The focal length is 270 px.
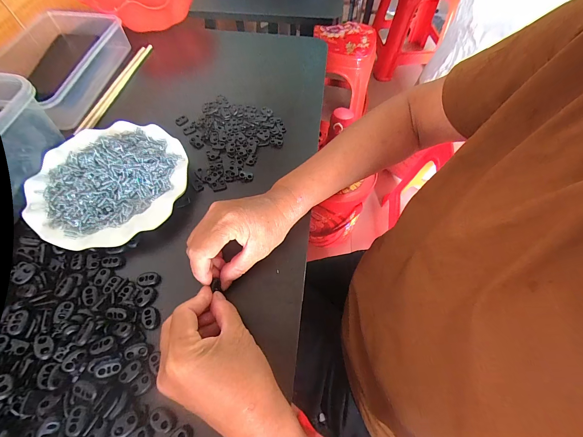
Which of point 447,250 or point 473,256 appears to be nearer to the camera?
point 473,256

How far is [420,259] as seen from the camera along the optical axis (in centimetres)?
28.2

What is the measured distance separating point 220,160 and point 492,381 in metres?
0.356

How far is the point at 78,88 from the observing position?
0.510m

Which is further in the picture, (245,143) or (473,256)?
(245,143)

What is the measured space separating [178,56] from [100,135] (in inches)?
12.26

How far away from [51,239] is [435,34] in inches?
91.87

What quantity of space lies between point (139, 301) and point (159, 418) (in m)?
0.108

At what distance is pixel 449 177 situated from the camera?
10.87 inches

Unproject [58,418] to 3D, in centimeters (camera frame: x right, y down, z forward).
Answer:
(-19.3, 16.6, 22.7)

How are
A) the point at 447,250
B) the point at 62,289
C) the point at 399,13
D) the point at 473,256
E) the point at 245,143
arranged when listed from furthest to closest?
the point at 399,13
the point at 245,143
the point at 62,289
the point at 447,250
the point at 473,256

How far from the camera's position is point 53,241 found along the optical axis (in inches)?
11.64

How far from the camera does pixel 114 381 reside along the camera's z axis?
9.53 inches

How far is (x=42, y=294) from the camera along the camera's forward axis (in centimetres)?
27.0

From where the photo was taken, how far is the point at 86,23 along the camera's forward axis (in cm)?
50.6

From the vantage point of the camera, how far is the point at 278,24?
23.37 inches

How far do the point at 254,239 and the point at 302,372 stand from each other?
0.228m

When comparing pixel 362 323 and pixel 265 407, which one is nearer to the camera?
pixel 265 407

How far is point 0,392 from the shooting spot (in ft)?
0.720

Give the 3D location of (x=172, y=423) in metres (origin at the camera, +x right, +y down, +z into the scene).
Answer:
(-0.103, 0.177, 0.237)

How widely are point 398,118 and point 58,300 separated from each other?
1.372 ft

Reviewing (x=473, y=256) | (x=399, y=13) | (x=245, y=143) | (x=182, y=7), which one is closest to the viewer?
(x=473, y=256)

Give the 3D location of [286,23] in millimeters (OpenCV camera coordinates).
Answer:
(-11, -425, 597)
